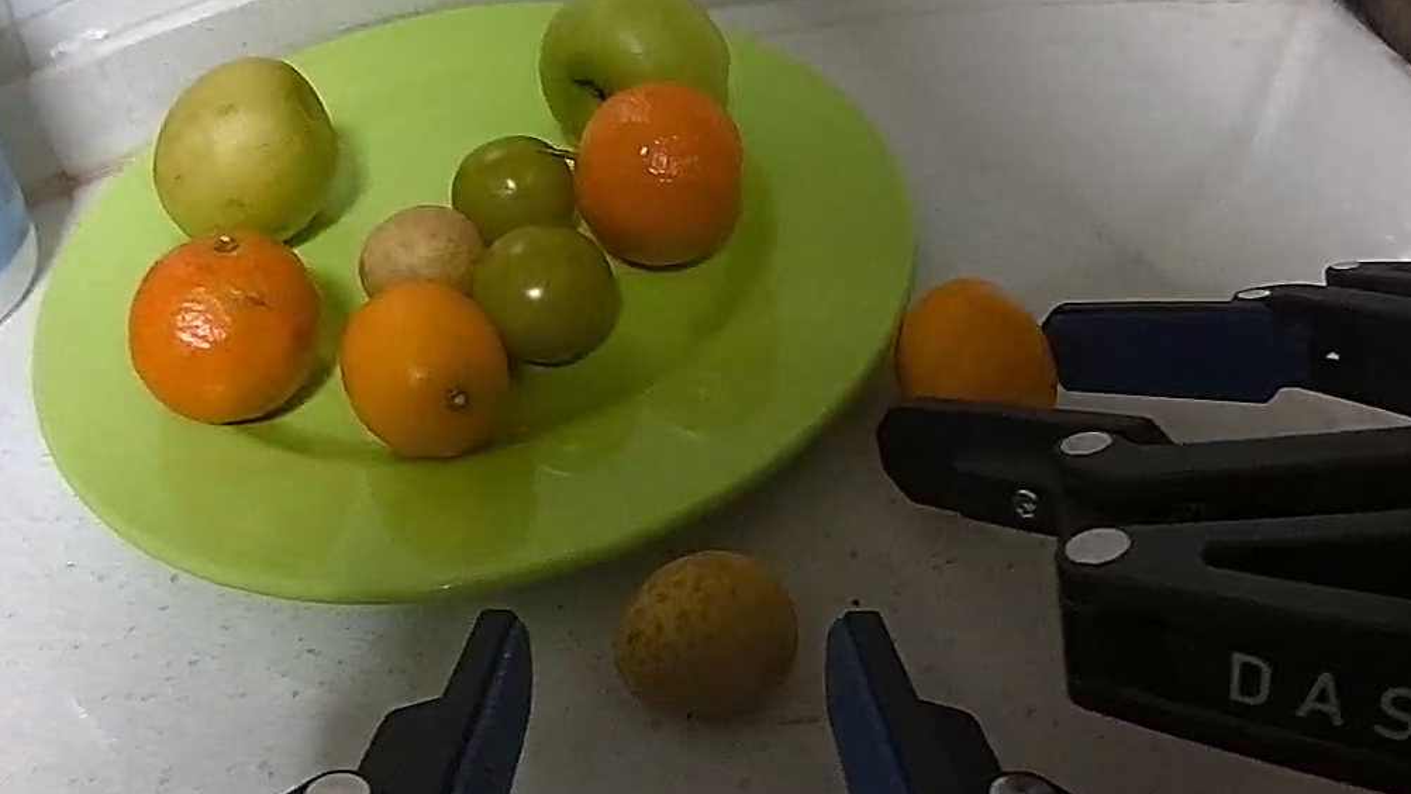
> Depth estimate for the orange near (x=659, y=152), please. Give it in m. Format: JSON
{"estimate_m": 0.176}
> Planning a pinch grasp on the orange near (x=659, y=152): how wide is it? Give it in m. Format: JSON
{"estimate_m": 0.036}
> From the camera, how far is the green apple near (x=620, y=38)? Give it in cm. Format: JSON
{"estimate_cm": 19.8}
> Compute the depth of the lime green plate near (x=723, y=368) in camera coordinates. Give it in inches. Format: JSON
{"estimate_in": 6.7}
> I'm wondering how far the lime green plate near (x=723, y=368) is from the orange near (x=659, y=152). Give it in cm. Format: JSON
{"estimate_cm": 4.8}
